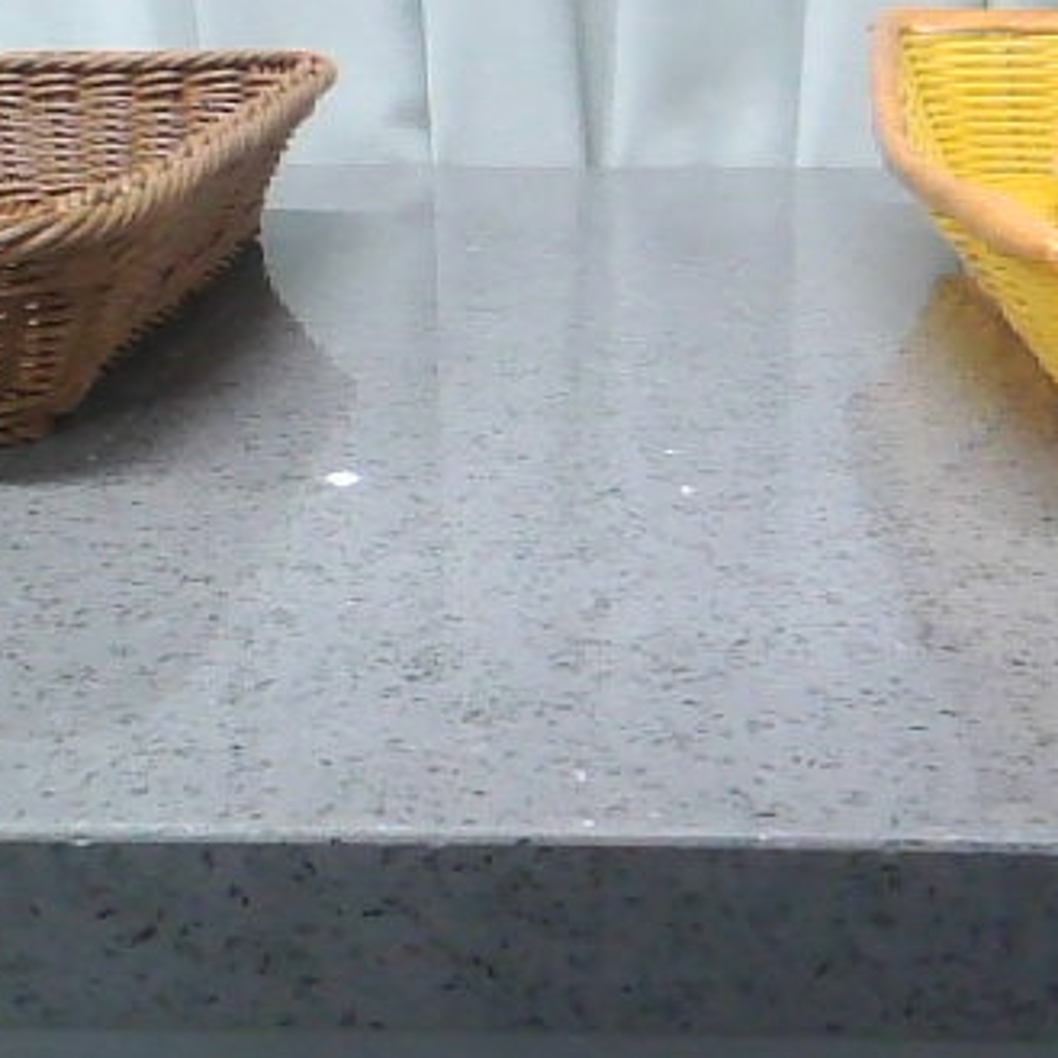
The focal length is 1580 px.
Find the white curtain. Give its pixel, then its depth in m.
(467, 4), 0.798 m
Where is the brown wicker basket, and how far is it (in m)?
(152, 168), 0.669 m
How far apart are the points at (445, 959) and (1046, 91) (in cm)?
53.6
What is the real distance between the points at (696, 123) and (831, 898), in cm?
65.3
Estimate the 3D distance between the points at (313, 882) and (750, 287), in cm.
66.6
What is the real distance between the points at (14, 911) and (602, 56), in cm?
68.4
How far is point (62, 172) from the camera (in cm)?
66.7
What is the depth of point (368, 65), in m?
0.817
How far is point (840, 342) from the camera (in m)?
0.859
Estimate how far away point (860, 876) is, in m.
0.251
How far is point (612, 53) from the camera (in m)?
0.840
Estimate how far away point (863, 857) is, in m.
0.251
